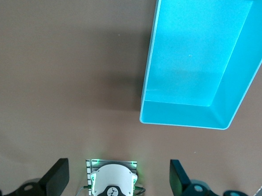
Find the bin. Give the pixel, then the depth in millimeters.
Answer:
(184,116), 479 millimeters

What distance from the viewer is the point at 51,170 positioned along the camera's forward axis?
12.6 centimetres

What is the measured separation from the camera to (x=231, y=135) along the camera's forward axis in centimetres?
59.9

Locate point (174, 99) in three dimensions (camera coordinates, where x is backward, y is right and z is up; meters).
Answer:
(-0.523, 0.131, -0.004)

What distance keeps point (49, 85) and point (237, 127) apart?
0.622 meters

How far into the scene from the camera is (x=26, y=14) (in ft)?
1.328

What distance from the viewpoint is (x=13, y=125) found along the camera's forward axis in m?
0.570

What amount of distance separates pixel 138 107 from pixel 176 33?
0.237 metres

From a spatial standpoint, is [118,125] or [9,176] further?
[9,176]

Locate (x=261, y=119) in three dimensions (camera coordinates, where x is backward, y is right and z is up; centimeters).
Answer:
(-56.3, 43.4, -7.2)

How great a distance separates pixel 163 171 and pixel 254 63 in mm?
519

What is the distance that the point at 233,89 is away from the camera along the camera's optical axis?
435mm

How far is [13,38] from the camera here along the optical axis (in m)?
0.431

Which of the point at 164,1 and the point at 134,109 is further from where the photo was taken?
the point at 134,109

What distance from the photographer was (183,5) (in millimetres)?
396

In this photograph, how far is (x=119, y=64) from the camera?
1.531ft

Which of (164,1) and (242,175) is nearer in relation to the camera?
(164,1)

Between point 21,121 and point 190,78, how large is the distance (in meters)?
0.550
